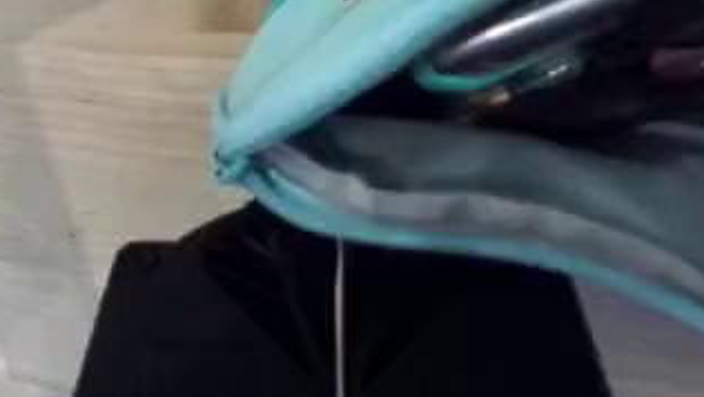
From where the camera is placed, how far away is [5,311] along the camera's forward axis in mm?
318

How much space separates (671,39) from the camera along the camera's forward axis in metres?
0.174

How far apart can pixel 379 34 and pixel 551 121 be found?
0.188 ft

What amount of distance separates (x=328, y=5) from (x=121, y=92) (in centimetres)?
10.5

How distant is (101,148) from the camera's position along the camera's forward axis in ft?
0.925

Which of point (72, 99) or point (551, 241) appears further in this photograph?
point (72, 99)

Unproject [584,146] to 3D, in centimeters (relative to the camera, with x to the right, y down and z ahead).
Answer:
(5.6, -1.3, 19.8)

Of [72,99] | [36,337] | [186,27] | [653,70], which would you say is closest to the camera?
[653,70]

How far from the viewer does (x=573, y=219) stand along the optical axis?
16.6 centimetres

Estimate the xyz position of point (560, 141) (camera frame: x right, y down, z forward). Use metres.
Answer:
(0.050, -0.014, 0.198)

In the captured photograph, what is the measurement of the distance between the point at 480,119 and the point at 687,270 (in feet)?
0.192

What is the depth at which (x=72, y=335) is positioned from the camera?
30.7 centimetres

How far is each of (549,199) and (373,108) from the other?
48mm

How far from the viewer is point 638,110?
19.5 cm

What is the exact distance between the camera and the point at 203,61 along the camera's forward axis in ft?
0.847

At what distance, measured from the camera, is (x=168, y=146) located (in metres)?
0.271

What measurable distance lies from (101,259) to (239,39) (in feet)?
0.327

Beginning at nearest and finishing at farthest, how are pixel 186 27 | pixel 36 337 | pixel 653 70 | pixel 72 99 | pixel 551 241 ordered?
pixel 551 241 → pixel 653 70 → pixel 186 27 → pixel 72 99 → pixel 36 337

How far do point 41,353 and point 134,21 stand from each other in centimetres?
13.7

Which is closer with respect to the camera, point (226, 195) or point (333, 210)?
point (333, 210)

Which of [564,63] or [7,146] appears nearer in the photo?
[564,63]

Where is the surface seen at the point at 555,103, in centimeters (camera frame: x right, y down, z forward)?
(4.9, -2.3, 19.7)

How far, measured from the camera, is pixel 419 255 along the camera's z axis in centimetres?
15.9
